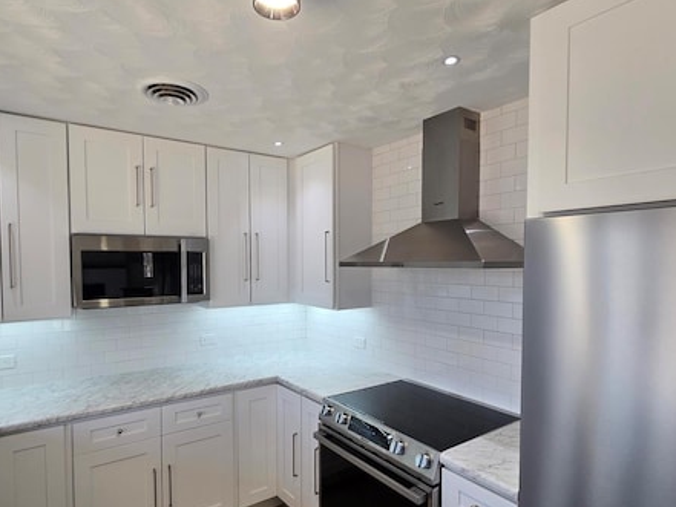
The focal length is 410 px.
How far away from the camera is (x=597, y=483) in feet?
3.55

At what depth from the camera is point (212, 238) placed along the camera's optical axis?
2.76m

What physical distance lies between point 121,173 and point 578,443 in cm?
255

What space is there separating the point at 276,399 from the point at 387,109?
1.89 meters

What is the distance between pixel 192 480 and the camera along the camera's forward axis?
7.57 feet

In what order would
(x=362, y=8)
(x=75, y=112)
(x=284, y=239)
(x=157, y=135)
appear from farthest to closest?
1. (x=284, y=239)
2. (x=157, y=135)
3. (x=75, y=112)
4. (x=362, y=8)

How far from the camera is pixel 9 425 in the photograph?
1.75 m

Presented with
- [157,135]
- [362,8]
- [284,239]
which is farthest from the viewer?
[284,239]

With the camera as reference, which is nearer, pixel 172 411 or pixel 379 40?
pixel 379 40

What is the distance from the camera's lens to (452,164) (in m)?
2.13

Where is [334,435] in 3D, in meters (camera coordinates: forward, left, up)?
(2.09, 0.02, -0.96)

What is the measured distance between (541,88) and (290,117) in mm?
1294

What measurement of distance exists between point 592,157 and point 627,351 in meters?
0.54

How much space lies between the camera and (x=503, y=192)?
217 centimetres

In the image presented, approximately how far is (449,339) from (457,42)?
1544 millimetres

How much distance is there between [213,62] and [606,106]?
133 centimetres

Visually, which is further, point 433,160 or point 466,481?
point 433,160

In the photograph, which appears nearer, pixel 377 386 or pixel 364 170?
pixel 377 386

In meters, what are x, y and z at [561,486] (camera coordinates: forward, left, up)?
(1.16, -0.63, -0.67)

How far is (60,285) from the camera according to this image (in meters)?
2.20

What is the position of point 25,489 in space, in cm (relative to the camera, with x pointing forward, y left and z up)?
(180, 150, -113)

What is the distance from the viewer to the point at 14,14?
1.26 meters

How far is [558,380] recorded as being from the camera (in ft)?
3.86
